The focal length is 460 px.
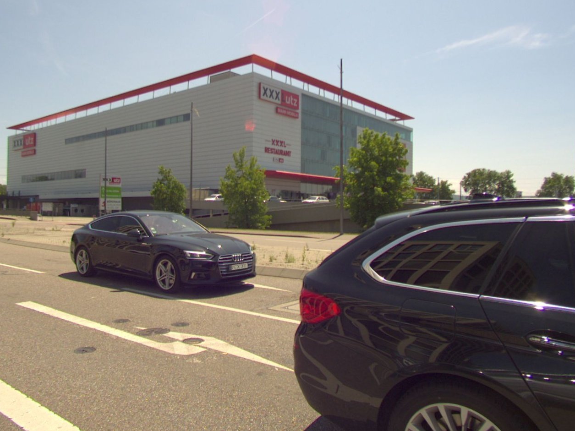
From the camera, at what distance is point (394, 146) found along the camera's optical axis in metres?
34.8

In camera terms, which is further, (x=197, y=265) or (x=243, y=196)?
(x=243, y=196)

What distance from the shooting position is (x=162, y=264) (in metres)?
7.61

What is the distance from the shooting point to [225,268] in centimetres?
752

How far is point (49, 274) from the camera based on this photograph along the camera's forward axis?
9509 mm

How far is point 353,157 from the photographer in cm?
3511

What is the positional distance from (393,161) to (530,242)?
33284 millimetres

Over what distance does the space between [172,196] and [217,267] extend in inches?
1708

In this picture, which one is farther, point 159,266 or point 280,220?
point 280,220

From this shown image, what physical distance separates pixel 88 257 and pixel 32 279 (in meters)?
1.23

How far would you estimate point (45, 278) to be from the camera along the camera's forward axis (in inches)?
359

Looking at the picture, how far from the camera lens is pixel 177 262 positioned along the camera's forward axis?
7481 mm

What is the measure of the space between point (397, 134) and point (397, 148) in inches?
41.1

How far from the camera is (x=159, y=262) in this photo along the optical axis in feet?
25.1

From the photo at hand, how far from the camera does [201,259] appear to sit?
24.4ft

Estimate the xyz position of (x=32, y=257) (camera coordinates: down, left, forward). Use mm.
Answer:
(1273, 7893, 13342)

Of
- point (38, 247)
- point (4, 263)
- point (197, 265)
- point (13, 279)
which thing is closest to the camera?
point (197, 265)

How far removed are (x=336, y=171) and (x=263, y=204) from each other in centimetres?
943

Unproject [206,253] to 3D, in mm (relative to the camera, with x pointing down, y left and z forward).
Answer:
(607, 1329, 7416)

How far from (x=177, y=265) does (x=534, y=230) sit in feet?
20.0

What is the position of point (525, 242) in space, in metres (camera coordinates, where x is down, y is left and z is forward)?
(0.11, -1.07, 2.24)

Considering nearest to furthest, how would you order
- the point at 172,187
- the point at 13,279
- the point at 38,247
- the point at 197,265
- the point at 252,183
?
1. the point at 197,265
2. the point at 13,279
3. the point at 38,247
4. the point at 252,183
5. the point at 172,187
